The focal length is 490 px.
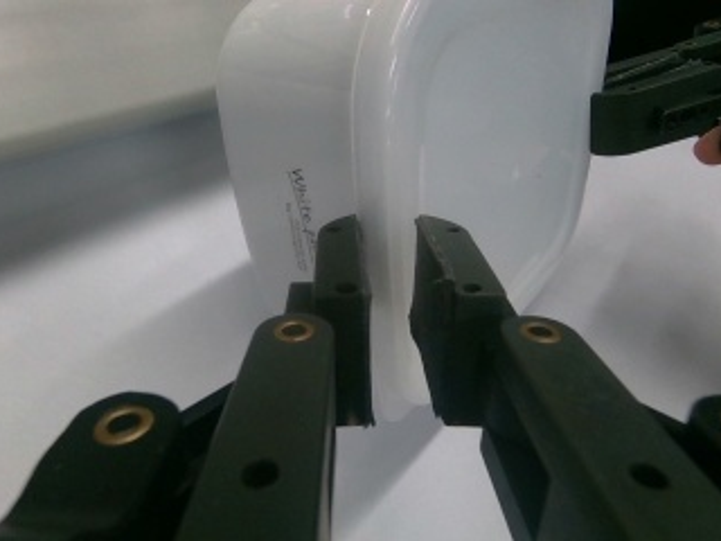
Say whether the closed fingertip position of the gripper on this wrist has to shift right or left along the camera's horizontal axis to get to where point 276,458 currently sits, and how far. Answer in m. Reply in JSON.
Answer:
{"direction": "left", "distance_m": 0.018}

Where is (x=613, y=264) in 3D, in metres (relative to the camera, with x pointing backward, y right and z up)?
(-0.291, 0.151, 0.003)

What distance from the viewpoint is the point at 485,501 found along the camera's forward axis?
0.575 ft

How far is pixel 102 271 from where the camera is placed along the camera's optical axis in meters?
0.170

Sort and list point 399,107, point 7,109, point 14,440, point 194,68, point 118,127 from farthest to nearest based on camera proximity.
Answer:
point 194,68 → point 118,127 → point 7,109 → point 14,440 → point 399,107

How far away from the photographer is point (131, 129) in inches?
8.23

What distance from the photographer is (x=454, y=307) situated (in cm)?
8.3

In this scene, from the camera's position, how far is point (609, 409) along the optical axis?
6.0 cm

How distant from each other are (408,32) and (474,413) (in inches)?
2.93

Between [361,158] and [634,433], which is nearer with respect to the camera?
[634,433]

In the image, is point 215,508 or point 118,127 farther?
point 118,127

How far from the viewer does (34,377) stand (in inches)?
5.65

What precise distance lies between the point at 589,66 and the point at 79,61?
0.646 ft

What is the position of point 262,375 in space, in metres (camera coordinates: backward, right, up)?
(-0.065, -0.013, -0.014)

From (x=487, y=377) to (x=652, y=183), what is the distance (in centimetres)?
36.3

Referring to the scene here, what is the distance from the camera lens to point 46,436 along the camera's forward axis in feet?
0.447

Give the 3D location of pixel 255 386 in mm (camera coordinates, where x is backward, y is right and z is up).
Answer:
(-63, -13, -15)

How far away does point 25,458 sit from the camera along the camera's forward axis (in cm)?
13.2

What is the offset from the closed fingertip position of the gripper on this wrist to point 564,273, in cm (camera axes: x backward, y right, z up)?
(-15.6, 10.2, 0.0)

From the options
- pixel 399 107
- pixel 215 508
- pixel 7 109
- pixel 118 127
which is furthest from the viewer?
pixel 118 127

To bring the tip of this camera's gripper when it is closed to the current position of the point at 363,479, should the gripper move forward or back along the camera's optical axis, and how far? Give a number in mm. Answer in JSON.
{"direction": "forward", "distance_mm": 52}

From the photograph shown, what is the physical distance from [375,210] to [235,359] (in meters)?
0.092

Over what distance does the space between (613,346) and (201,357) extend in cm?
20.2

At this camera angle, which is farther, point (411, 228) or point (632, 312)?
point (632, 312)

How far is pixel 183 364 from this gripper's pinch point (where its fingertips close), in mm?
90

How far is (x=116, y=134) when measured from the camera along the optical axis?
204 millimetres

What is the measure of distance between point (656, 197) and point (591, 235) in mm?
108
